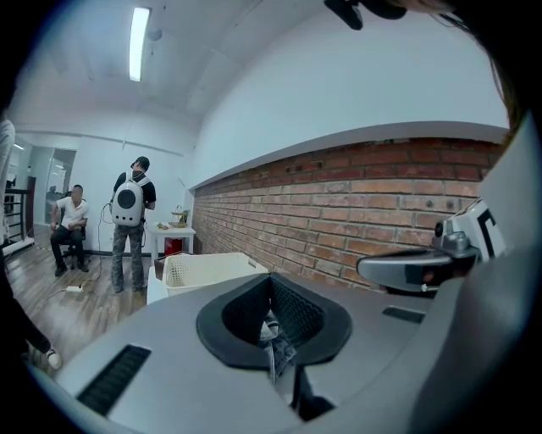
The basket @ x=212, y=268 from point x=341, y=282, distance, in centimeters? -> approximately 57.9 cm
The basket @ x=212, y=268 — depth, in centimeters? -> approximately 55.0 cm
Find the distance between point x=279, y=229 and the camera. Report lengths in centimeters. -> approximately 72.3 cm
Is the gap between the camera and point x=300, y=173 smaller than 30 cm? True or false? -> false
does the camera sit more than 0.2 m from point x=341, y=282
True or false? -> true
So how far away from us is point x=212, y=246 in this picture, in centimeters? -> approximately 143.4 cm
